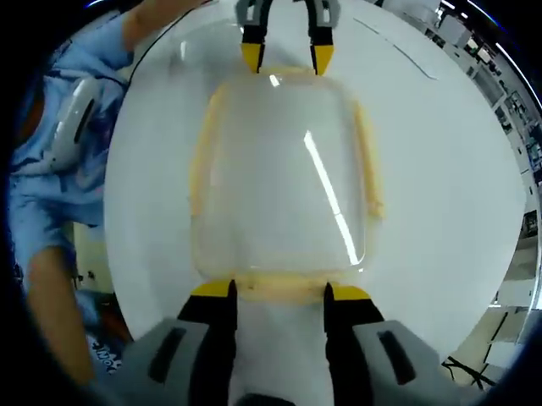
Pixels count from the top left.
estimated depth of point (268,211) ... 5.2 in.
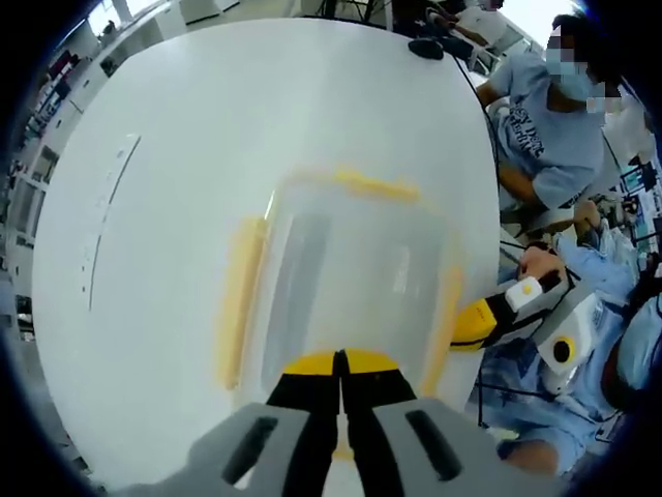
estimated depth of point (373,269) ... 8.1 in.
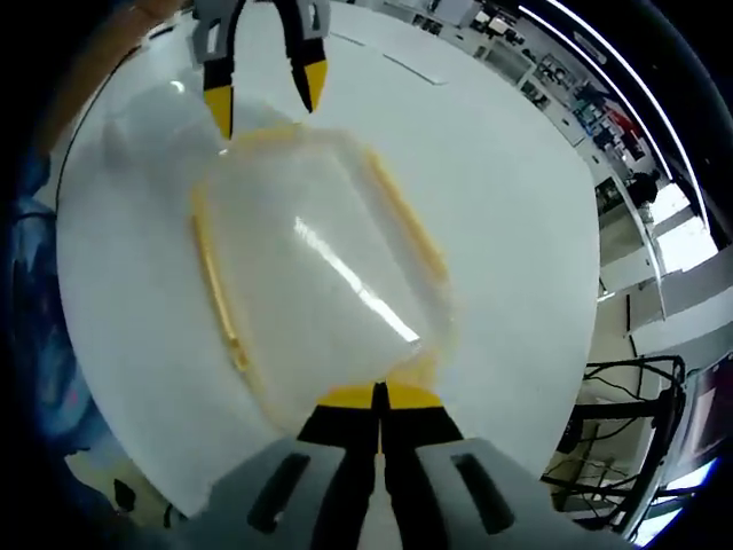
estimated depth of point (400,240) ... 6.9 in.
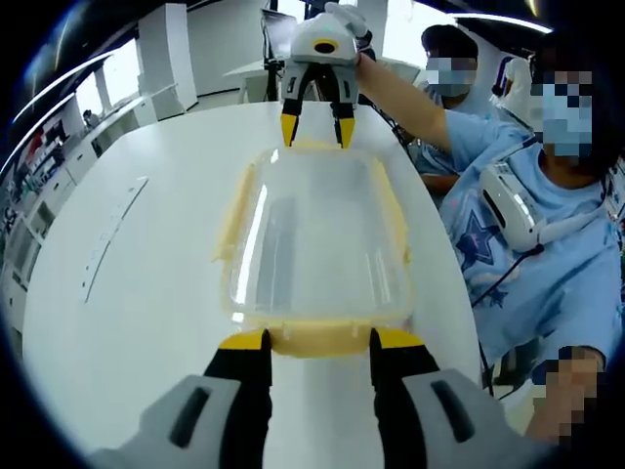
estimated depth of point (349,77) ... 8.2 in.
